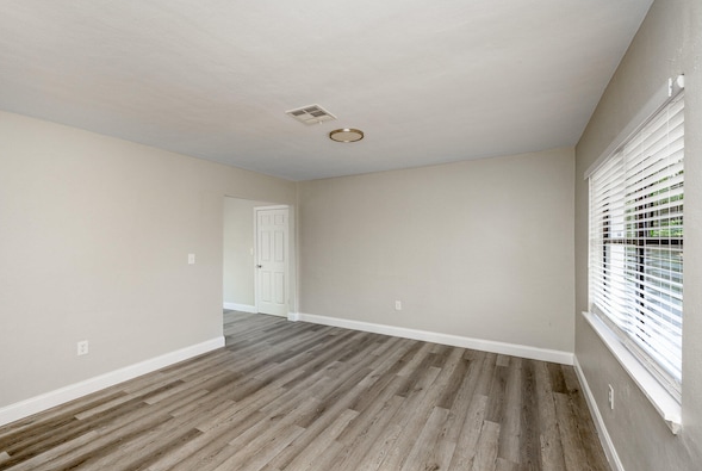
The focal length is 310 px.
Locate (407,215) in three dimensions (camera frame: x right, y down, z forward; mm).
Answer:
(807, -292, 4517)

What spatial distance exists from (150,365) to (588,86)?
4.63 m

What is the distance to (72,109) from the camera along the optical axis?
2436 millimetres

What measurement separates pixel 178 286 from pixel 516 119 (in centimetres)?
393

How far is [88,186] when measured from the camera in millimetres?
2949

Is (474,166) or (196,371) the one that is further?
(474,166)

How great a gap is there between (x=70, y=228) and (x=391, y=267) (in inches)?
144

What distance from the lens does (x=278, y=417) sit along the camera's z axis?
8.26 ft

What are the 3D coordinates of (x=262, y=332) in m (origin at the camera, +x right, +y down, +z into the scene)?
(-1.36, 1.49, 4.85)

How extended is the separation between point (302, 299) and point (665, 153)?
4.91 metres

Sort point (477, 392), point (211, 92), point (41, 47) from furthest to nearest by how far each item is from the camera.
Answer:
point (477, 392) → point (211, 92) → point (41, 47)

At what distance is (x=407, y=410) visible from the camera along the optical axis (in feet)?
8.66

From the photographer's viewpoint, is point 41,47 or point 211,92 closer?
point 41,47

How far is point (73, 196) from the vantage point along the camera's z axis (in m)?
2.85

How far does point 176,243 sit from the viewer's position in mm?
3682

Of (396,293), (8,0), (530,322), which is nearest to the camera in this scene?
(8,0)

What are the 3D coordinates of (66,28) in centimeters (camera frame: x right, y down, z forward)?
(-137, -100, 151)

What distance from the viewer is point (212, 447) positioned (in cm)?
216

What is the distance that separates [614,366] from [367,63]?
2.37 metres

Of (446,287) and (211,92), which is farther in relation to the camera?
(446,287)

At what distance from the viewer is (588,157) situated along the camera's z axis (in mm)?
2771

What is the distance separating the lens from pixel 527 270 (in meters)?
3.75

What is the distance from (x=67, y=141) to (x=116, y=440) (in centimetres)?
253
